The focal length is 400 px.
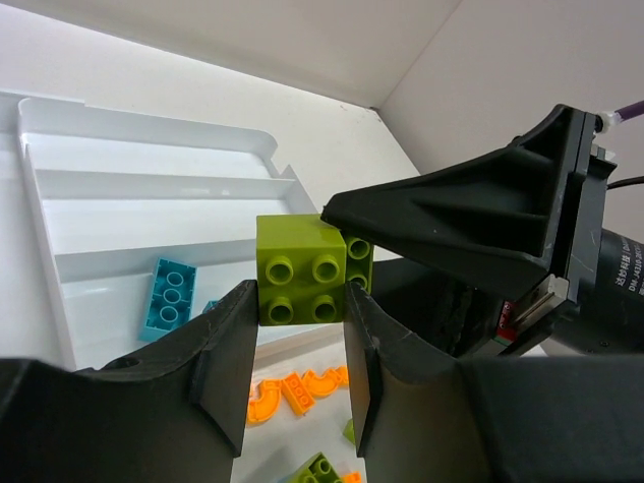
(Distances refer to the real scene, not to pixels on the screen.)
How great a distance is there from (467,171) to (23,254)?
305mm

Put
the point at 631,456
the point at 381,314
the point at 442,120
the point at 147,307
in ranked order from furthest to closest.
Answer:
the point at 442,120, the point at 147,307, the point at 381,314, the point at 631,456

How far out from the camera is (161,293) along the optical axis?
0.308m

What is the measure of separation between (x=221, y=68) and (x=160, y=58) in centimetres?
9.8

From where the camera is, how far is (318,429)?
326mm

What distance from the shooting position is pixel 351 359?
4.80 inches

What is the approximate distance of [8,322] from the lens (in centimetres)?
25.6

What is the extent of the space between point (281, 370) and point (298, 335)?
34mm

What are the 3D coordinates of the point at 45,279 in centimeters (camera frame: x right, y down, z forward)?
(-19.9, 2.7, 28.3)

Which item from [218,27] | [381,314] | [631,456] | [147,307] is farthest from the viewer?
[218,27]

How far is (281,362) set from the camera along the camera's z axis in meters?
0.347

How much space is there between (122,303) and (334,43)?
0.591m

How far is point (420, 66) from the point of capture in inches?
31.79

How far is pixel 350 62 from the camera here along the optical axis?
75.3 centimetres

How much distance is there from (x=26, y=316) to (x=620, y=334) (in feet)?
1.108

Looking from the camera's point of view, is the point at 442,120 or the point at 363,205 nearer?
the point at 363,205

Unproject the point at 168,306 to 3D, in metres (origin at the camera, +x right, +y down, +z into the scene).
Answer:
(-0.116, 0.049, 0.299)

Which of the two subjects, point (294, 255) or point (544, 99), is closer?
point (294, 255)

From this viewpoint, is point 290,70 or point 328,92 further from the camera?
point 328,92

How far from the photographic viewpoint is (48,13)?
482mm

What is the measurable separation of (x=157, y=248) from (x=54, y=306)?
79mm

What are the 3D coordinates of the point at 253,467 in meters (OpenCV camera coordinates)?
(-0.049, 0.162, 0.282)

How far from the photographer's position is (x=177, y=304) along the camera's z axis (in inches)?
12.04
